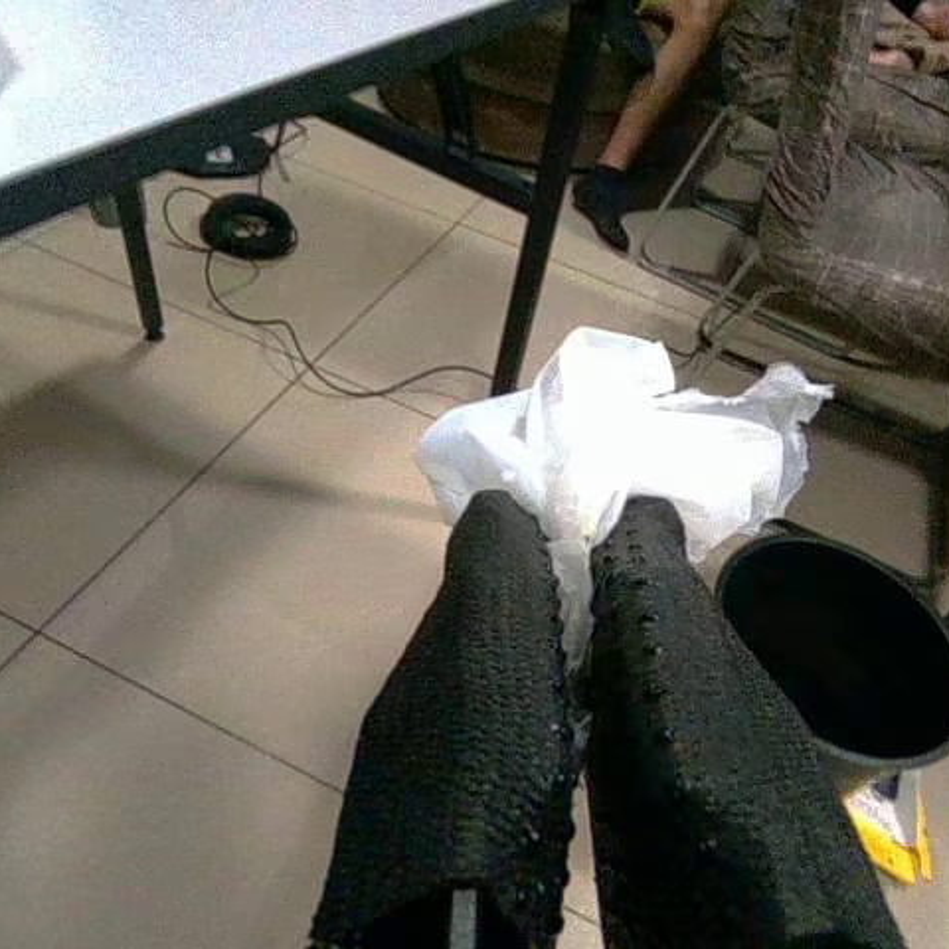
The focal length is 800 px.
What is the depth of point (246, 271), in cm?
130.5
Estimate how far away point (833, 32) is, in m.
0.786
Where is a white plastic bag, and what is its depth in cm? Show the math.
Location: (600, 435)
Endpoints: (559, 348), (709, 548)
Apparent size = √((709 − 559)² + (548 − 348)²) = 250 px
Real size ≈ 3.1 cm
Distance from the camera = focal length × real size / apparent size = 800 × 3.1 / 250 = 9.9 cm
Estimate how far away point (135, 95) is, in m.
0.255
